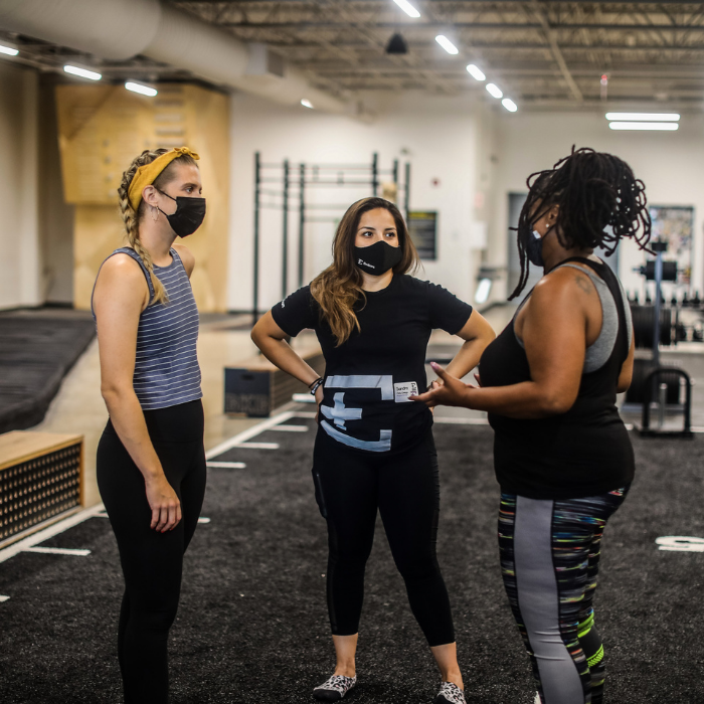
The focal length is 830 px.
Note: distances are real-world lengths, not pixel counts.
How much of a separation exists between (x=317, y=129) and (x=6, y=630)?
12.0m

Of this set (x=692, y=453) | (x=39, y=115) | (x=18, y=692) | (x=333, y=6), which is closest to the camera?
(x=18, y=692)

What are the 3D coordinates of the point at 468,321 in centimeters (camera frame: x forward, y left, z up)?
(215, -30, 8)

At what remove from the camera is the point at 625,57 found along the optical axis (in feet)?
43.5

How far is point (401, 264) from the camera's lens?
6.95 ft

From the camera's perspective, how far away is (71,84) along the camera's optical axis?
42.7ft

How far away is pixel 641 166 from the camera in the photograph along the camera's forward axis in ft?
49.3

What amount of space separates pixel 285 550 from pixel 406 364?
1.61 m

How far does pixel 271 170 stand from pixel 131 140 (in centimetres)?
236

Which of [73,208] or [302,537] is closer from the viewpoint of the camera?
[302,537]

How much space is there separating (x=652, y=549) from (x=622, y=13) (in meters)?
8.97

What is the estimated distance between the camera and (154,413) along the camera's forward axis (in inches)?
67.4

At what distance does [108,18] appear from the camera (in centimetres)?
688

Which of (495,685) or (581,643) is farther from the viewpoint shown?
(495,685)

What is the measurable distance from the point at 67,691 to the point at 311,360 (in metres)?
5.02

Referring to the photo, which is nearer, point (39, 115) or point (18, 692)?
point (18, 692)

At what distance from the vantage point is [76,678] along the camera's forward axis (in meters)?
2.29

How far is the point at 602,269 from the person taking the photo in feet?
4.96

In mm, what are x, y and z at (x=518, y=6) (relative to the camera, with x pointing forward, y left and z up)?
(10125, -2030, 4213)

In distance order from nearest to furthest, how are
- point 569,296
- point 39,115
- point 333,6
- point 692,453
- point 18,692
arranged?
point 569,296
point 18,692
point 692,453
point 333,6
point 39,115

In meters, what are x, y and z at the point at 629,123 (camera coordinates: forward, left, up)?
(12.69, -4.23, 3.50)

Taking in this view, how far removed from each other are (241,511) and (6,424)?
7.51ft

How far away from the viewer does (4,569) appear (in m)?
3.12
